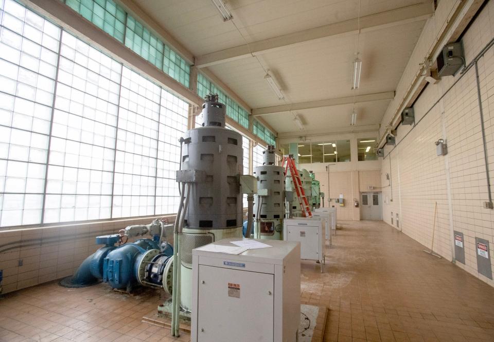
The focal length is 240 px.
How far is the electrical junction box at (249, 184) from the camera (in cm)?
287.7
